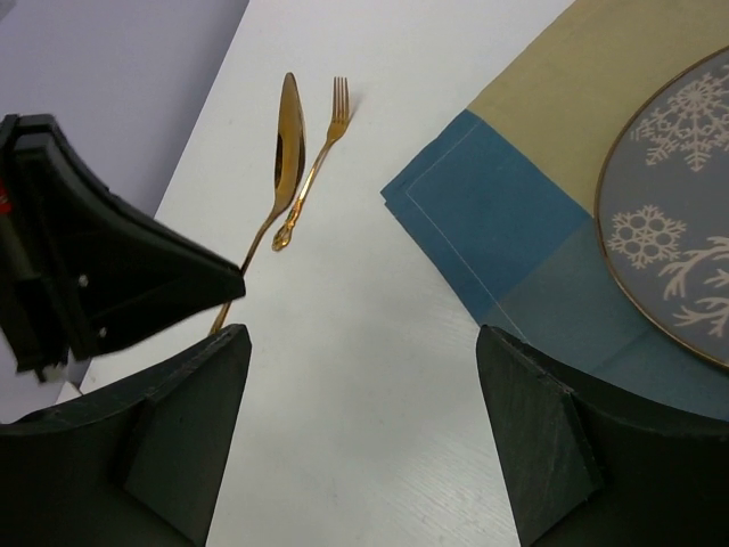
In what sideways direction, relative to this photo, does the gold fork at (x=340, y=103) have to be moved to line up with the gripper?
right
To bring the grey snowflake plate at (x=662, y=217) to the gold fork at (x=340, y=103), should the robot move it toward the left or the right side of the image?
left
Which direction, right or left, gets the placemat at (x=494, y=198) over to the gold fork at (x=340, y=103)?
left
Assuming the placemat at (x=494, y=198) stays put, should the gold fork at (x=340, y=103) be carried down or up in the picture to reach it?
down
If someone slid the gold fork at (x=340, y=103) over to the grey snowflake plate at (x=662, y=217), would it travel up or down in the frame?
down
